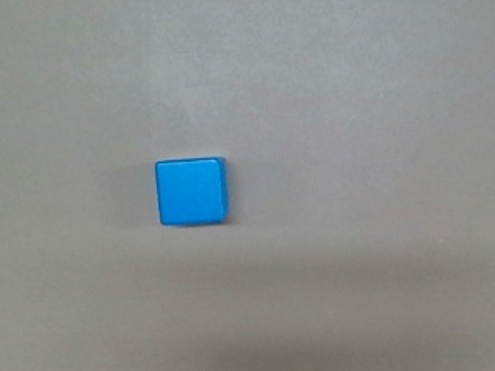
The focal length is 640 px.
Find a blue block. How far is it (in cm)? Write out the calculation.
Position in the image: (193, 183)
Opposite edges: (159, 194), (226, 189)
Apparent size = sqrt((226 - 159)^2 + (194 - 189)^2) = 67 px
Actual size ≈ 5.2 cm
Distance from the camera = focal length * actual size / apparent size = 640 * 5.2 / 67 = 49.7 cm
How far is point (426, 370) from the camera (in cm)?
56.8
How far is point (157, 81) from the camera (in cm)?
52.3
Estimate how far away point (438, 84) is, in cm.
52.3
